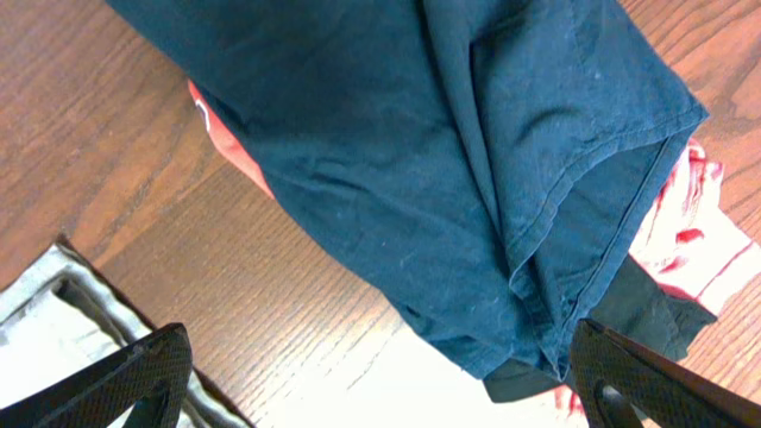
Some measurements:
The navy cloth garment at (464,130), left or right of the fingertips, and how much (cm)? 4.8 centimeters right
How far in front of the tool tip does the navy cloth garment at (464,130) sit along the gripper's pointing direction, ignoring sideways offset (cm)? approx. 14.3 centimeters
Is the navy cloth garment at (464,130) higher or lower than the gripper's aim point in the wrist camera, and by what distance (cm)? 2.4 centimeters up
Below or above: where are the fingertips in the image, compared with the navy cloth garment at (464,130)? below
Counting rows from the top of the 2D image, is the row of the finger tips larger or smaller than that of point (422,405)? smaller
